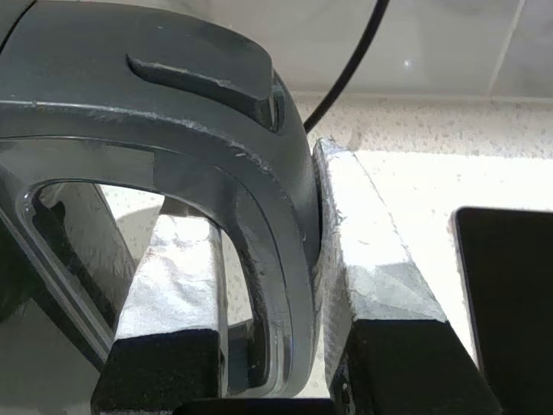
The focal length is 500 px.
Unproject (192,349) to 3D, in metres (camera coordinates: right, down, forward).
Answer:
(-0.014, 0.022, 0.079)

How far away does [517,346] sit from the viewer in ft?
0.97

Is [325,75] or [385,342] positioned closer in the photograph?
[385,342]

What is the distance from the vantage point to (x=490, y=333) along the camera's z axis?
0.983 ft

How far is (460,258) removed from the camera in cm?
33.4

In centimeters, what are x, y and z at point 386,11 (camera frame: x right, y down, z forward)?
(7.0, -12.7, 32.3)

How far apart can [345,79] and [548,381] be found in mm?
220

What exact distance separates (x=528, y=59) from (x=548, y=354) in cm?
19.0

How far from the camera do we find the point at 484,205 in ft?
1.18

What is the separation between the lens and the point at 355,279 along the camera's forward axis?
0.09 m

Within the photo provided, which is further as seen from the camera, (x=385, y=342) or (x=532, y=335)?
(x=532, y=335)

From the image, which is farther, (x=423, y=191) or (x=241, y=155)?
(x=423, y=191)

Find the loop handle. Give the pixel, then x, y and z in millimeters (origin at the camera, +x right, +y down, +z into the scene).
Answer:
(266, 212), at (-2, 1, 95)

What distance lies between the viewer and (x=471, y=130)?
15.01 inches

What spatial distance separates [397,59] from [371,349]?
308mm

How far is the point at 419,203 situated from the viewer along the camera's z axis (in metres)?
0.36

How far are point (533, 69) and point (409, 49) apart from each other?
0.09 meters

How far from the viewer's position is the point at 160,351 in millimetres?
78
